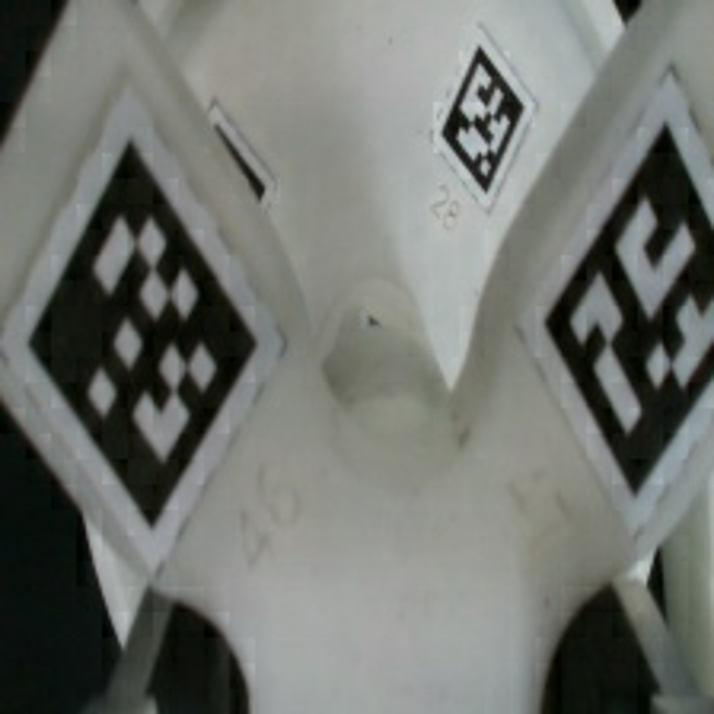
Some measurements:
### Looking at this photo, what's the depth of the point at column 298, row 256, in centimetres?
It's roughly 17.8 cm from the lens.

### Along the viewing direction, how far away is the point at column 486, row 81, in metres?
Approximately 0.172 m.

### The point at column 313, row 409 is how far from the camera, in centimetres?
6.6 cm, roughly.

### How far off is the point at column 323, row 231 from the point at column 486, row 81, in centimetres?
Somewhere around 6.3 cm.

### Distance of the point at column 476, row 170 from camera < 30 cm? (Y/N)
Y

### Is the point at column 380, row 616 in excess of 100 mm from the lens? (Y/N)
N

